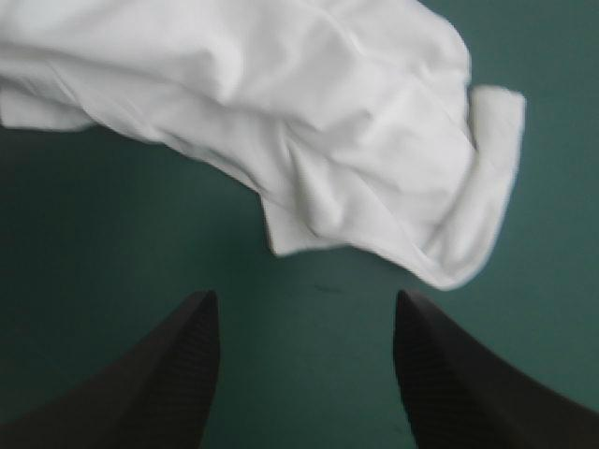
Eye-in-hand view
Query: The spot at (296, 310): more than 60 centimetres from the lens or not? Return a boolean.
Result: False
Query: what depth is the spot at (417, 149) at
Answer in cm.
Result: The z-distance from the camera to the spot at (417, 149) is 31.6 centimetres.
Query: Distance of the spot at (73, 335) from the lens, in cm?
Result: The z-distance from the camera to the spot at (73, 335) is 28.8 centimetres.
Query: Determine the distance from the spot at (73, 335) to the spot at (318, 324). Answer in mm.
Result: Straight-line distance, the spot at (73, 335) to the spot at (318, 324): 153 millimetres.
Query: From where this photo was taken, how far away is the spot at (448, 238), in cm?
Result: The distance between the lens and the spot at (448, 238) is 31.7 centimetres.
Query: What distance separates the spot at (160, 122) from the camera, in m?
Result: The distance between the lens and the spot at (160, 122) is 0.292 metres.
